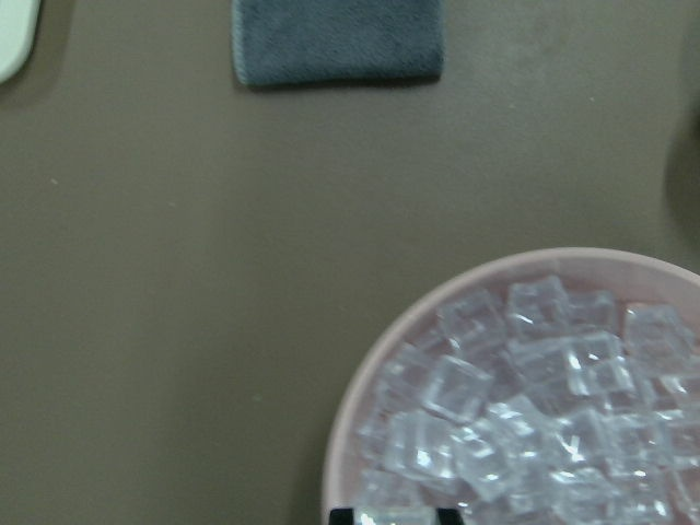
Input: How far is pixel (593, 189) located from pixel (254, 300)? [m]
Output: Roughly 0.234 m
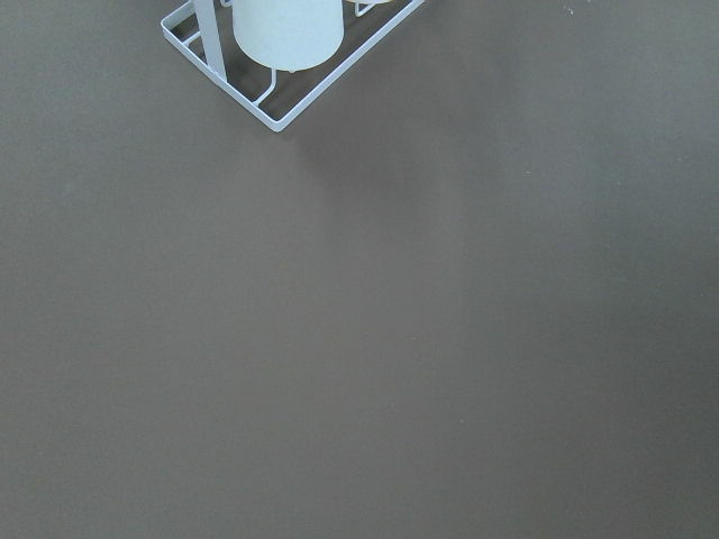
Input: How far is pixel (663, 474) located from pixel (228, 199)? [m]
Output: Roughly 0.388 m
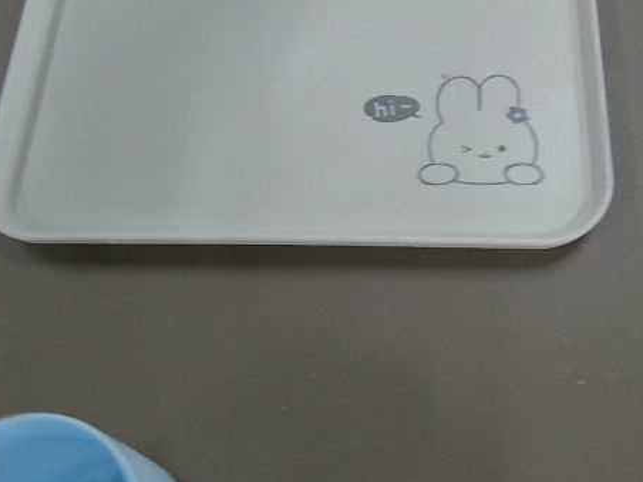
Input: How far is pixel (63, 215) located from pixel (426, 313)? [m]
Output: Roughly 0.185 m
